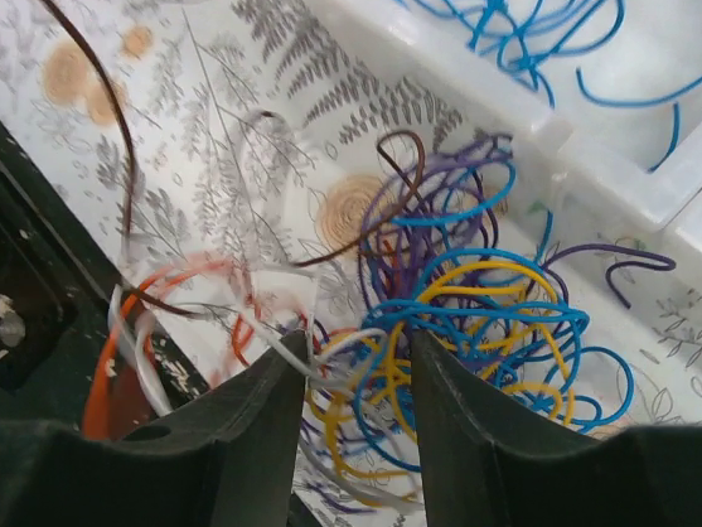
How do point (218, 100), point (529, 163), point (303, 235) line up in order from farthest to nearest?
point (218, 100), point (303, 235), point (529, 163)

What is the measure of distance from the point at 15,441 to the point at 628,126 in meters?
0.216

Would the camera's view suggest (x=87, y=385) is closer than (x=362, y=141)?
No

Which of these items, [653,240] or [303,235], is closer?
[653,240]

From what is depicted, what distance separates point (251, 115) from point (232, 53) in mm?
37

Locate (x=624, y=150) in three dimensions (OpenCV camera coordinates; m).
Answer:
(0.107, -0.044, 0.192)

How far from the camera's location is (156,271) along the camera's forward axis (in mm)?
269

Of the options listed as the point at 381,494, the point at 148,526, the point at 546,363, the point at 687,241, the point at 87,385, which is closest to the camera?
the point at 148,526

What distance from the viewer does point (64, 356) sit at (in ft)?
0.956

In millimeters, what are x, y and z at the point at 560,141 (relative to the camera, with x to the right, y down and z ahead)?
(54, -32, 128)

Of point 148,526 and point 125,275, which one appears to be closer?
point 148,526

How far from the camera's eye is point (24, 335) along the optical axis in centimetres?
29.7

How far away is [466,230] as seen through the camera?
0.676 feet

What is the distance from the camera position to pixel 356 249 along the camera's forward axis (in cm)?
22.9

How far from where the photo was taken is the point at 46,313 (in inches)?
11.51

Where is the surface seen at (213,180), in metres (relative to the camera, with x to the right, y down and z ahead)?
(-0.072, -0.043, 0.261)

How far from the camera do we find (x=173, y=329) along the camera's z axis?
26.1 centimetres

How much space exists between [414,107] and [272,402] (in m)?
0.170

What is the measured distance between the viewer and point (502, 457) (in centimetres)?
5.4

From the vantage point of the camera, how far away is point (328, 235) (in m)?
0.235

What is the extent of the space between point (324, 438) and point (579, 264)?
0.133 meters

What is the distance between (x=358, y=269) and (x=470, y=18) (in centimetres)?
12.1

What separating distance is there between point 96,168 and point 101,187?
12mm
